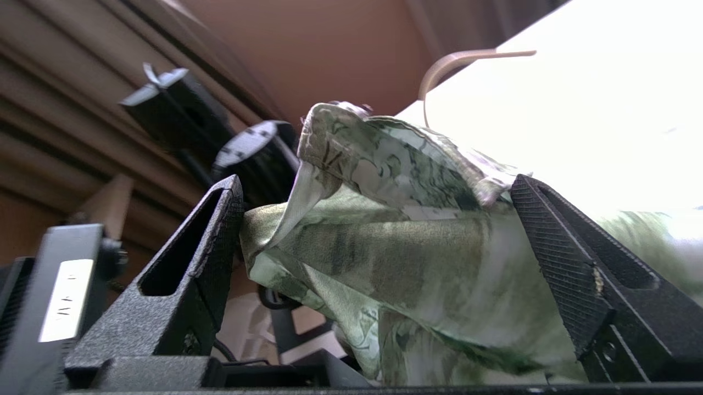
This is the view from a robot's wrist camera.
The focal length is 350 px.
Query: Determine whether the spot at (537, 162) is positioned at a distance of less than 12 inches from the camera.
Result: No
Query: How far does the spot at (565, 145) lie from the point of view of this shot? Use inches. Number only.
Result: 23.5
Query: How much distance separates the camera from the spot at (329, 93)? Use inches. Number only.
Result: 60.0
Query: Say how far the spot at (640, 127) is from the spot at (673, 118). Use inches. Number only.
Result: 1.5
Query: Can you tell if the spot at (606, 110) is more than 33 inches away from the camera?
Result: No
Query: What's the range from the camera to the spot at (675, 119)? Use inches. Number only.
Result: 20.5
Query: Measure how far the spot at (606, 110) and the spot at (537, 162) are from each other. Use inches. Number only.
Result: 5.3
